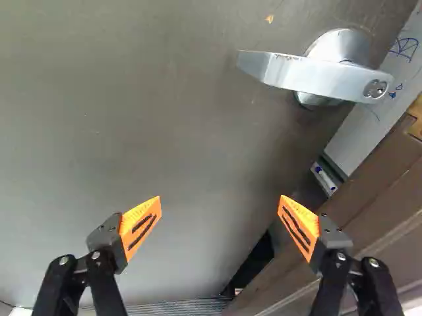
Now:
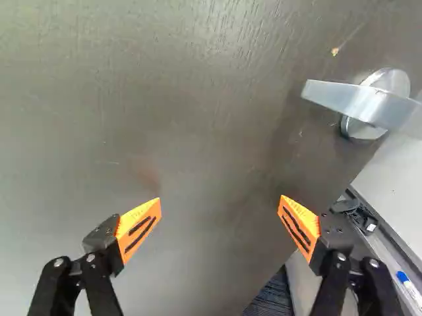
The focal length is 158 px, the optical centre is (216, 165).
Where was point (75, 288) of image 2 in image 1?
on the gripper
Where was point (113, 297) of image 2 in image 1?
on the gripper
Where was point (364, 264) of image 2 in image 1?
on the gripper
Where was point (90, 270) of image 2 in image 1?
on the gripper
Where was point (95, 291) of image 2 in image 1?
on the gripper
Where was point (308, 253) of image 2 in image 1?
on the gripper
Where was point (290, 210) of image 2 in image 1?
on the gripper
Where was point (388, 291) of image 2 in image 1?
on the gripper
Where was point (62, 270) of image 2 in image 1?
on the gripper
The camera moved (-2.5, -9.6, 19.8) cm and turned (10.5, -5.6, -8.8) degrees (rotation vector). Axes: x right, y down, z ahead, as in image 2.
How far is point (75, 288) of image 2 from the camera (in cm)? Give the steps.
Same point in image 1: it moves with the camera, so can't triangulate
Depth by eye ≈ 10.1 cm
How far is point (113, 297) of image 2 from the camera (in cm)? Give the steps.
Same point in image 1: it moves with the camera, so can't triangulate
Depth by eye ≈ 8.2 cm
